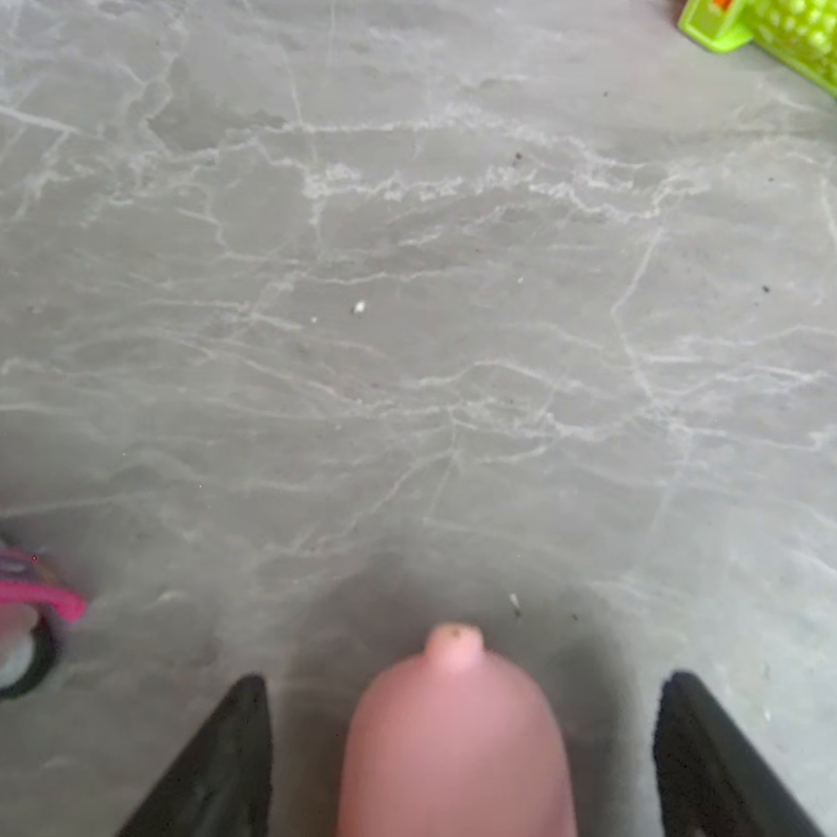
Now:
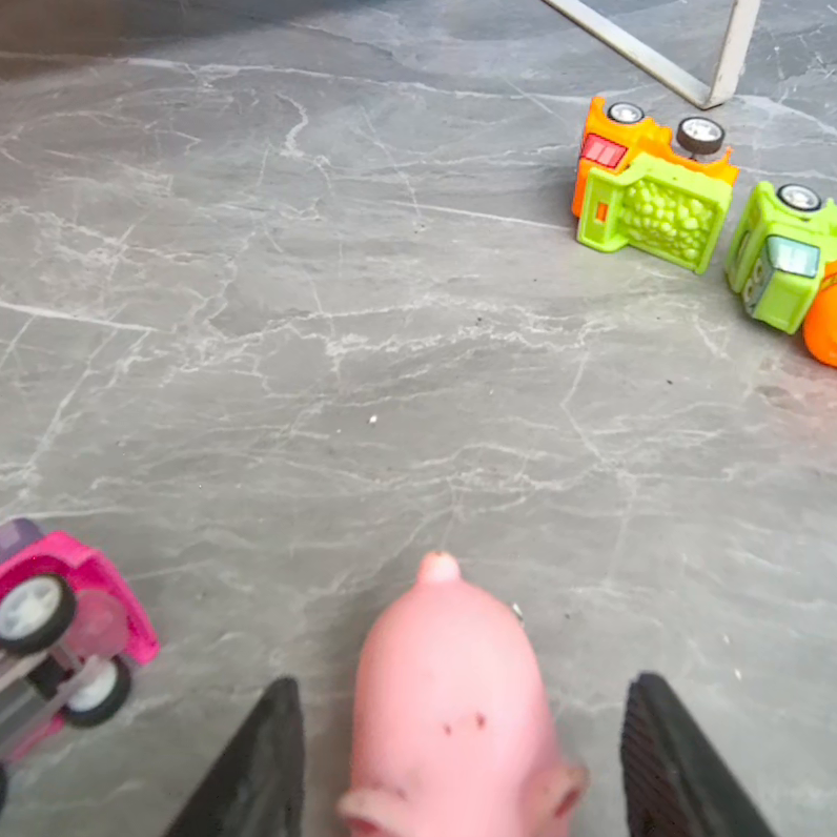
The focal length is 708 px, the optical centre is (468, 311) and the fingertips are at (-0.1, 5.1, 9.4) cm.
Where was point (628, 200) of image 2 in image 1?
out of view
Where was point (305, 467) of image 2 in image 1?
[267, 371]
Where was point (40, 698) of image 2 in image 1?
out of view
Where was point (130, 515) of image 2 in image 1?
[51, 417]
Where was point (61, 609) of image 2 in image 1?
out of view
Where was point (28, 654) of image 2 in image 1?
out of view
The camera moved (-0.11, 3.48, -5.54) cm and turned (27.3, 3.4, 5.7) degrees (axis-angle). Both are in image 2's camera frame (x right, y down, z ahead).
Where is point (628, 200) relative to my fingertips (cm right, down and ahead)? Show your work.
Match in image 1: out of view, so can't triangulate
Estimated depth ≈ 19.9 cm
Right of the camera ≈ 4.5 cm
Down from the camera ≈ -2.9 cm
From the fingertips = (right, down, depth) - fingertips = (4.5, -2.9, 19.9) - (-0.1, 5.1, 9.4) = (4.6, -8.0, 10.5) cm
Is that point where the fingertips would close? no
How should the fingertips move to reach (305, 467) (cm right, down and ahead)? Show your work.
Match in image 1: (267, 371)
Lens distortion: small
Without the rotation = (267, 371) rotated by (-27.3, -3.4, -5.7) degrees = (205, 790)
Shift in y = 790 - 467 = 323 px
Pixels from centre = 790 - 311 = 479 px
Depth = (focal length × move down - pixels from centre × move ahead) / shift = (708 × 3.48 - 479 × (-5.54)) / 323 = (2463.84 - (-2653.66)) / 323 = 5117.5 / 323 = 15.8 cm
Right of the camera ≈ -3.6 cm
Down from the camera ≈ 3.2 cm
From the fingertips = (right, down, depth) - fingertips = (-3.6, 3.2, 15.8) - (-0.1, 5.1, 9.4) = (-3.5, -1.9, 6.4) cm
Is that point where the fingertips would close? no
